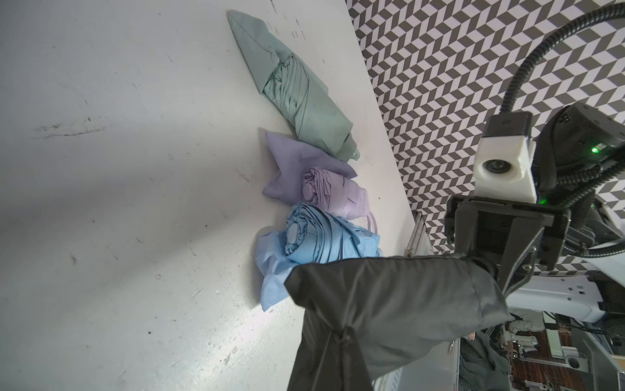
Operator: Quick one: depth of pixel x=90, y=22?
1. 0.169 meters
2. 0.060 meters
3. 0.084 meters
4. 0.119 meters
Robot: 1. 0.169 meters
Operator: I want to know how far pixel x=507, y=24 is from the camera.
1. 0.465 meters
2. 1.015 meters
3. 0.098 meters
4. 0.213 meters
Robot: 1. 0.465 meters
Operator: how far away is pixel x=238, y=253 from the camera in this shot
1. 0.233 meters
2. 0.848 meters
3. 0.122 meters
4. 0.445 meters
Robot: 1. 0.233 meters
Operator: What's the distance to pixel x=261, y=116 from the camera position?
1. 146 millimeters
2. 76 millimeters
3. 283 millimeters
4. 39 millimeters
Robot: 3. 283 millimeters
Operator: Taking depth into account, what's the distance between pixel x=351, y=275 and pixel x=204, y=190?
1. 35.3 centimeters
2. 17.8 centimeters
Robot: 2. 17.8 centimeters
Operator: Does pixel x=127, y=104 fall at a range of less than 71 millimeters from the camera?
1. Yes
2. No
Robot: 2. No
